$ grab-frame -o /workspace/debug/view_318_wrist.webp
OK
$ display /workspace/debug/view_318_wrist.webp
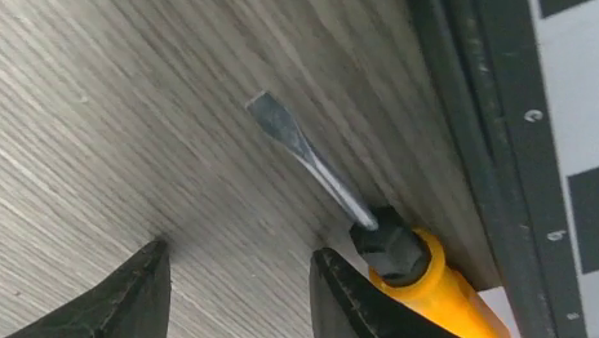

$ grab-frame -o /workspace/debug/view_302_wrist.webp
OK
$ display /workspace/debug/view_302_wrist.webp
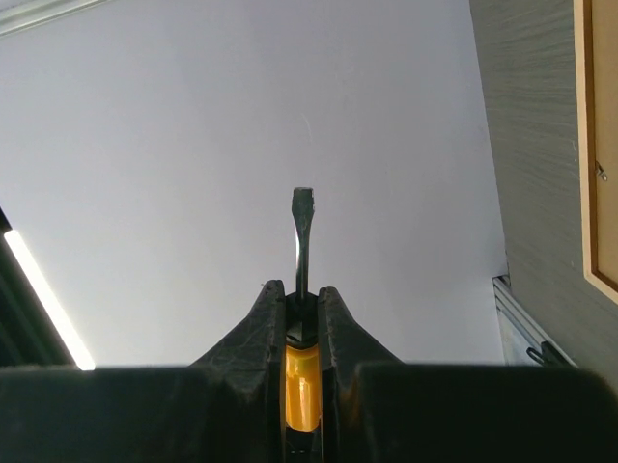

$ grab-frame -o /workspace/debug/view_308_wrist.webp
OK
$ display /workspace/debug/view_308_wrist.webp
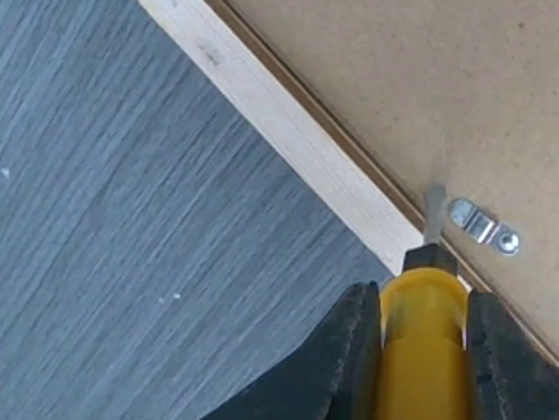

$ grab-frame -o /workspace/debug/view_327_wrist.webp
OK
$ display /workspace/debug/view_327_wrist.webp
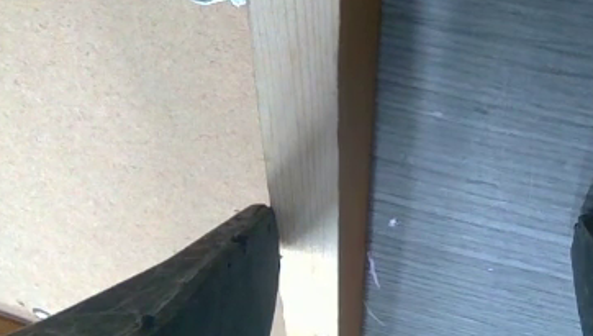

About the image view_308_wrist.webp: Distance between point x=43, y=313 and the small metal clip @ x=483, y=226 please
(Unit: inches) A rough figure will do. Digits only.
7
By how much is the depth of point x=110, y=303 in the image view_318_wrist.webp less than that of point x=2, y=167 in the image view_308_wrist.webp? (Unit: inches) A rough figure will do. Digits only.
7
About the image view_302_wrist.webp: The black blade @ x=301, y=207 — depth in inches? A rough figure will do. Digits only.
5
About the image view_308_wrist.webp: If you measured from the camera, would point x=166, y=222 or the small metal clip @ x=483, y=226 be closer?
small metal clip @ x=483, y=226
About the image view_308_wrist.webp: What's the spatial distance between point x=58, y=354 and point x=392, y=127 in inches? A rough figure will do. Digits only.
6
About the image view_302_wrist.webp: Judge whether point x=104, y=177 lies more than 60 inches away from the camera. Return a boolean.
false
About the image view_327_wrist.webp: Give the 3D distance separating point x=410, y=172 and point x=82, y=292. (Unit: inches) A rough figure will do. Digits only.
6
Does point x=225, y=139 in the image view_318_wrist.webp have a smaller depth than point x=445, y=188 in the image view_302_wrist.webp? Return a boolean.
true
